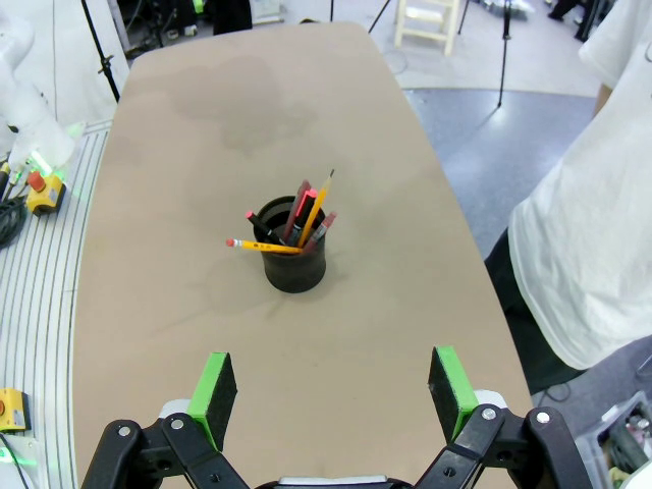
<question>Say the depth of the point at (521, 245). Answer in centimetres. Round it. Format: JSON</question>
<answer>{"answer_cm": 61}</answer>
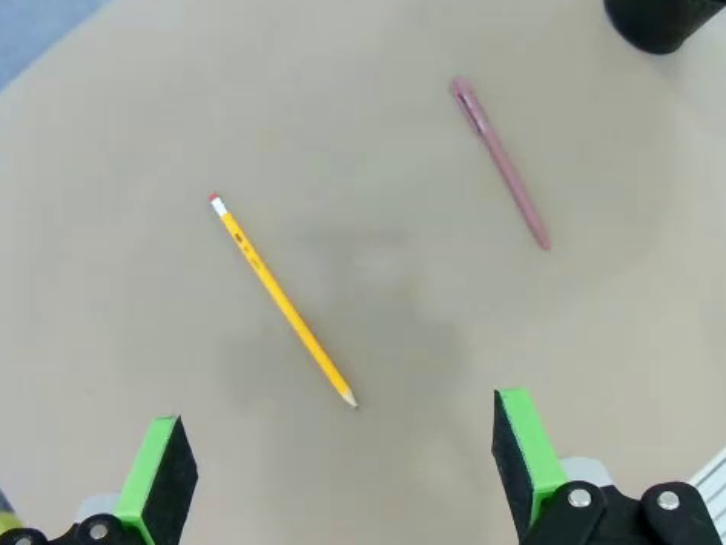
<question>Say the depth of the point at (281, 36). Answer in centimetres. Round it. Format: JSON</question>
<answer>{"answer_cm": 40}</answer>
